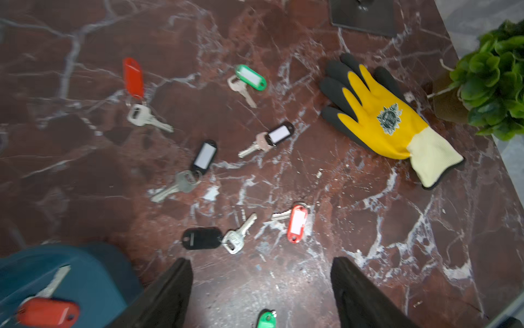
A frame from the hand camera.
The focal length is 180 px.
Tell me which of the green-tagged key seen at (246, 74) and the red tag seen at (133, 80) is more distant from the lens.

green-tagged key

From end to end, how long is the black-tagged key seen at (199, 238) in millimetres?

49

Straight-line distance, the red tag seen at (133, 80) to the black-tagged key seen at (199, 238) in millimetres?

198

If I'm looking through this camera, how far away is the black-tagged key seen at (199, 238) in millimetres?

224

